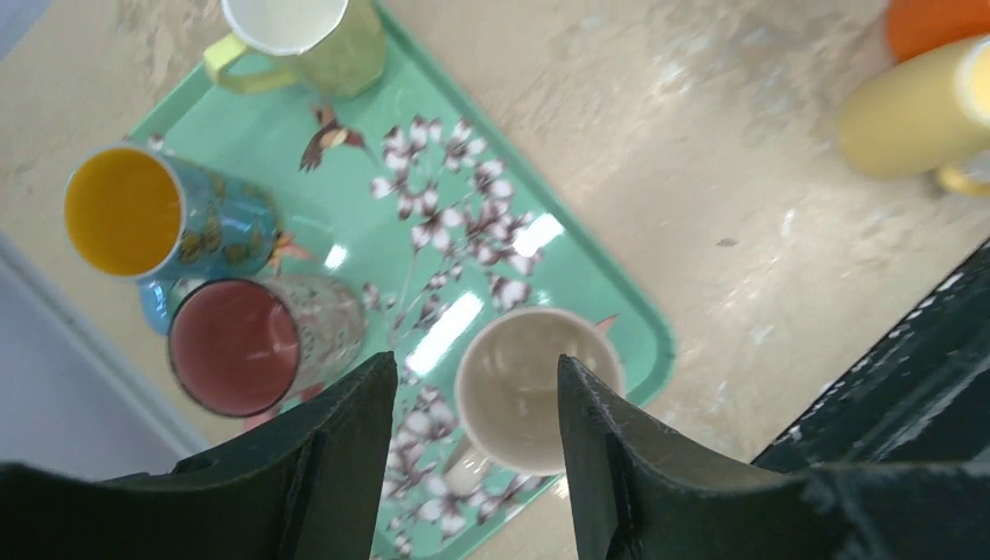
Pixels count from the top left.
Query: is the claw on the left of the yellow mug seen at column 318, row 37? Return a boolean.
Result: false
Query: Given the green flowered tray seen at column 424, row 212, is the yellow mug down or up from it in the picture?
Result: up
Query: So in this frame, is the green flowered tray seen at column 424, row 212 off to the left or the right of the gripper?
Result: left
